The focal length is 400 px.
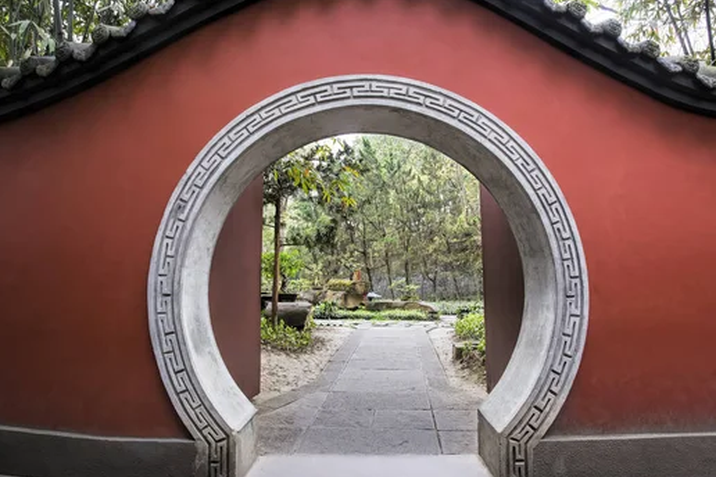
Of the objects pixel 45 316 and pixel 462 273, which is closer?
pixel 45 316

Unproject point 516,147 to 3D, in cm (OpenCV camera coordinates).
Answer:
(105, -60, 267)

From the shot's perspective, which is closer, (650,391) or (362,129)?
(650,391)

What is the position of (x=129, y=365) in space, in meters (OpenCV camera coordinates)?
(-1.47, 0.82, 2.62)

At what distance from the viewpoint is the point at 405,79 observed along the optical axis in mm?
2728

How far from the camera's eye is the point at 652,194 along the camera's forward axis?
2654mm

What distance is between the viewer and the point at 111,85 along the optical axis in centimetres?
285

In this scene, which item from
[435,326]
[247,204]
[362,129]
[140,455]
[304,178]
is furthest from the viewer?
[435,326]

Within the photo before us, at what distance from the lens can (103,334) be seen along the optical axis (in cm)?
266

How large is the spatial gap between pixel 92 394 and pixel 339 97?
2.53 m

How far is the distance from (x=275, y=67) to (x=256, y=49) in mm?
187

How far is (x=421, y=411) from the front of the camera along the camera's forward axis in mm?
4138

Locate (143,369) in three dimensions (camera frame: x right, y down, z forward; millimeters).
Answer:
(-1377, 845, 2612)

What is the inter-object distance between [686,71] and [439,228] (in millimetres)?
17149

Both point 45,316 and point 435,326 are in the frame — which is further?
point 435,326

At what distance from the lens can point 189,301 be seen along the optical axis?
2.73 m

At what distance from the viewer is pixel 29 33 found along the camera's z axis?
4928 mm

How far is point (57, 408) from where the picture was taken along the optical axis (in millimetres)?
2675

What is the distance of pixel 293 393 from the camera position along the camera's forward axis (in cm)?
497

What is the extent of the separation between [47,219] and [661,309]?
4.14 meters

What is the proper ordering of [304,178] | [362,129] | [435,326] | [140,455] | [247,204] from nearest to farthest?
[140,455] < [362,129] < [247,204] < [304,178] < [435,326]

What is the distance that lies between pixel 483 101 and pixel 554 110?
0.48 metres

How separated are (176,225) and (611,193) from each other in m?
2.87
